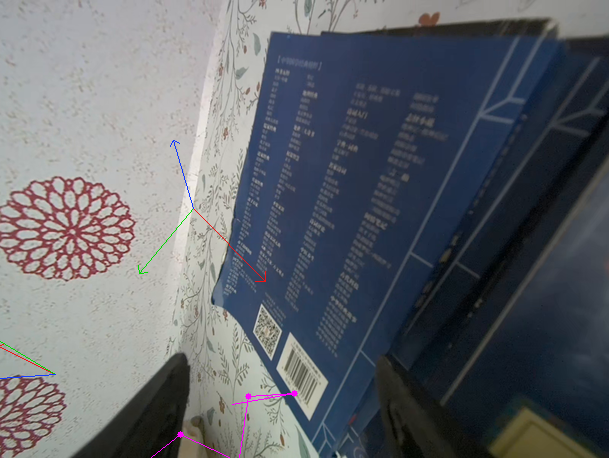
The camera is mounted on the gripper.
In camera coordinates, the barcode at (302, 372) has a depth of 14.8 centimeters.
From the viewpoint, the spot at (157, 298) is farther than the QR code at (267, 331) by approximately 34.6 centimeters.
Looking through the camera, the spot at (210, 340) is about 35.9 centimeters away.
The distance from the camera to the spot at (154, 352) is 56.9 centimeters.
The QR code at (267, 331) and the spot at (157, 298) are 45.5 centimeters apart.
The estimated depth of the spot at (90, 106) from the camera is 33.0 centimeters.
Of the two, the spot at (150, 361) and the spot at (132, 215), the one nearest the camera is the spot at (132, 215).
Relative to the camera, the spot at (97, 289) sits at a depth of 43.6 centimeters.
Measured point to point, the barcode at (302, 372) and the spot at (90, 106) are 42.3 centimeters apart.
